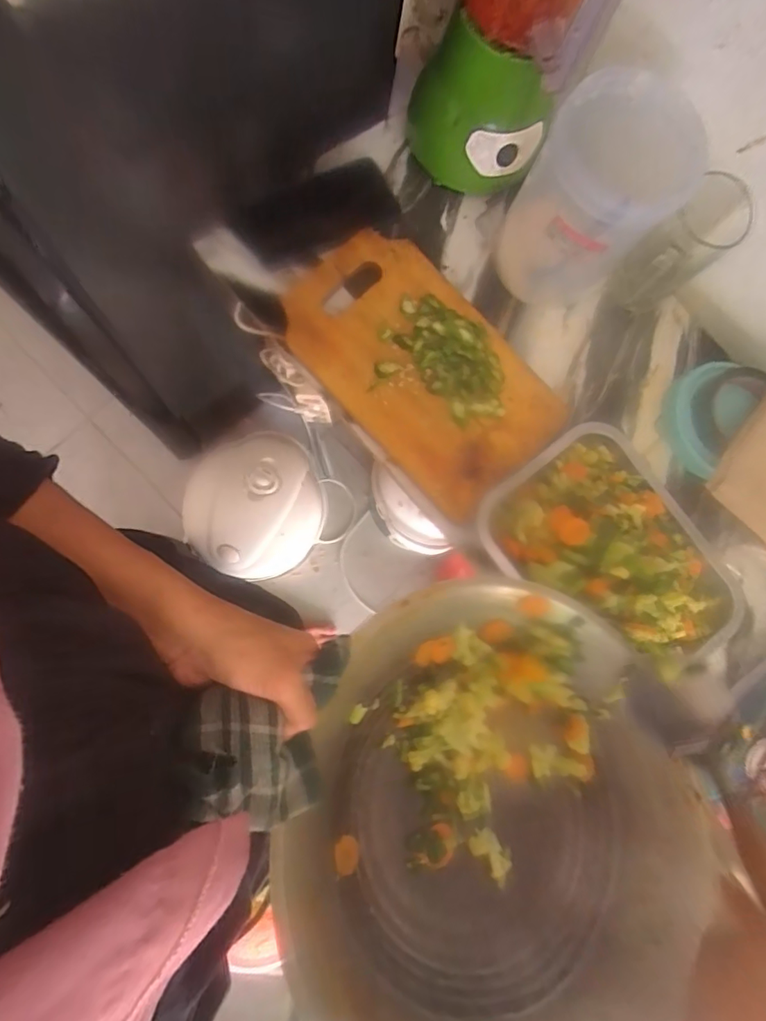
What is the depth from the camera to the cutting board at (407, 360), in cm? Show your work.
Edges: (317, 262), (516, 470)
Physical size across the line of sight ≈ 29.2 cm
Size in the image = √((516 − 317)² + (470 − 262)²) = 288 px
Focal length ≈ 520 px
Depth = focal length × physical size ÷ size in the image = 520 × 29.2 ÷ 288 = 52.7 cm
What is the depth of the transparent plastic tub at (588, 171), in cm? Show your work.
Edges: (499, 278), (683, 94)
Physical size across the line of sight ≈ 25.2 cm
Size in the image = √((683 − 499)² + (278 − 94)²) = 260 px
Depth = focal length × physical size ÷ size in the image = 520 × 25.2 ÷ 260 = 50.4 cm
